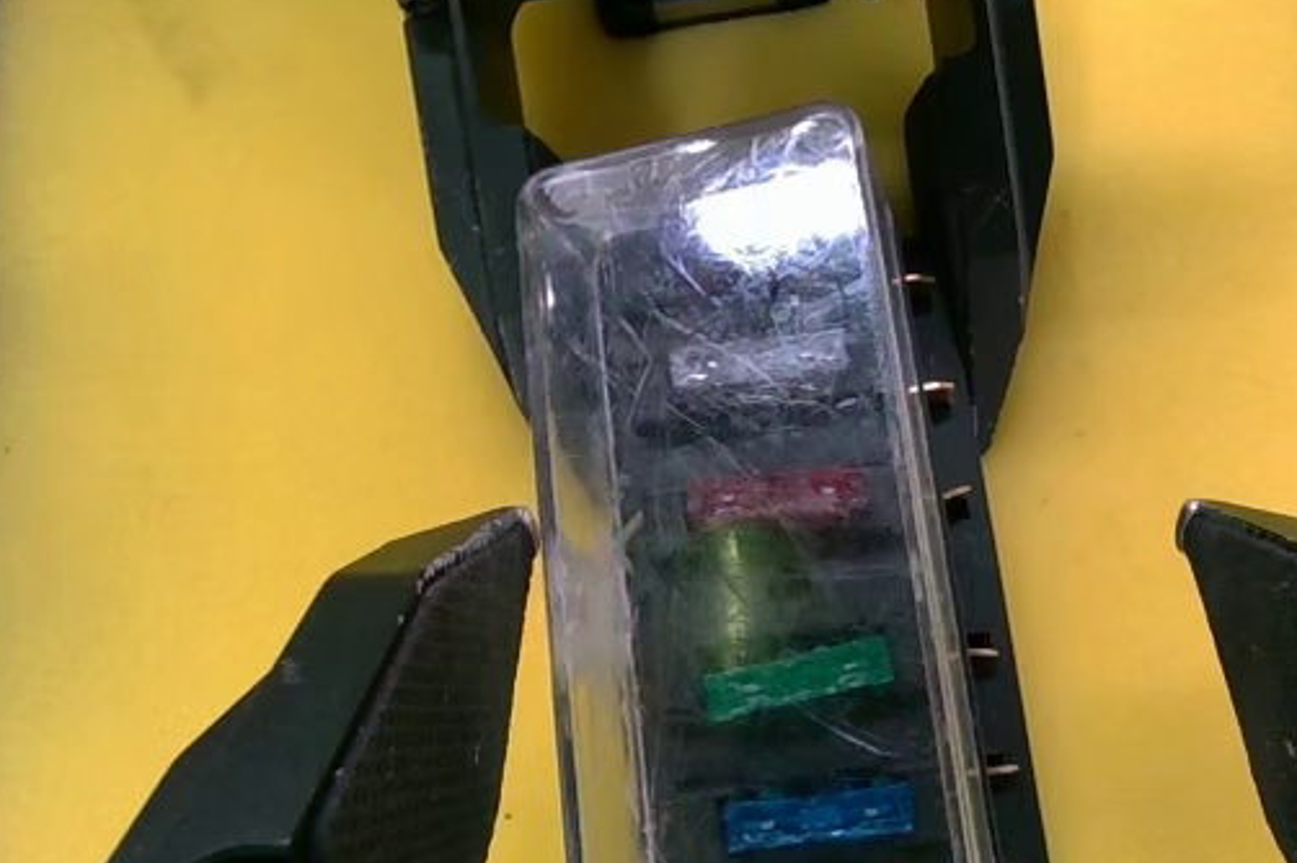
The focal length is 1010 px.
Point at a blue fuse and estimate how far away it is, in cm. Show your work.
Position in the image: (869, 812)
Edges: (723, 828), (913, 807)
Span in the image = sqrt((913 - 723)^2 + (828 - 807)^2) = 191 px
True span: about 2.0 cm
Distance from the camera = focal length * true span / span in the image = 1010 * 2.0 / 191 = 10.6 cm
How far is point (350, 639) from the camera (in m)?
0.069
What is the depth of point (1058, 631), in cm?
13.1
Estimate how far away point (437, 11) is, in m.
0.129
